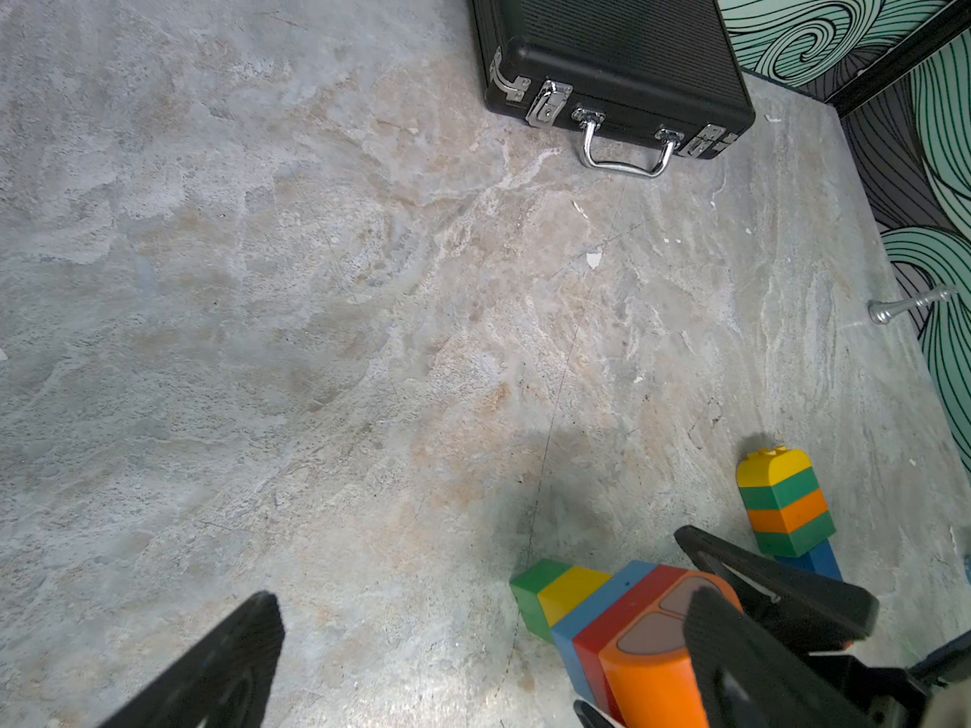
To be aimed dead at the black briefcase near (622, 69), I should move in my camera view up.
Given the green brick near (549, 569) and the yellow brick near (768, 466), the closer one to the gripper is the green brick.
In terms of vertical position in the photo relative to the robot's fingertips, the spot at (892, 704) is further down.
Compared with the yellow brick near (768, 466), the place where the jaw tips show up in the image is lower.
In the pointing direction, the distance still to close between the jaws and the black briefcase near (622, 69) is 38.1 centimetres.
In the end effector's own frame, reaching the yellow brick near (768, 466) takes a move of 25.1 centimetres to the right, 14.4 centimetres down and 22.4 centimetres forward.
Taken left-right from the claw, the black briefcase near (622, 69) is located 12.5 centimetres to the right.
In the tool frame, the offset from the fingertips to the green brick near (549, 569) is 4.3 centimetres to the right, 14.2 centimetres down and 12.3 centimetres forward.
